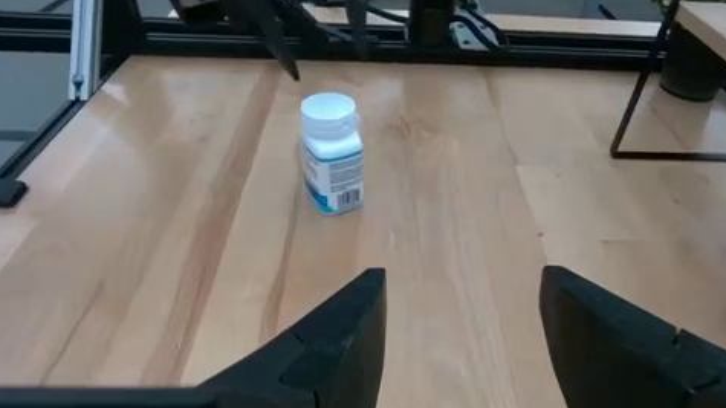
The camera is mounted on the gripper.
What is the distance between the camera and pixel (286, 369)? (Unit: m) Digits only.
0.064
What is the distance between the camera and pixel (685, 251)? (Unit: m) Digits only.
0.355
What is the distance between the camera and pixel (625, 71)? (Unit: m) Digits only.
0.593
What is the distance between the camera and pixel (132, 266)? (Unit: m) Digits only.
0.355
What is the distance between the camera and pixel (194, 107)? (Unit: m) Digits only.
0.520
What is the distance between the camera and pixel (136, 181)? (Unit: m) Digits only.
0.427
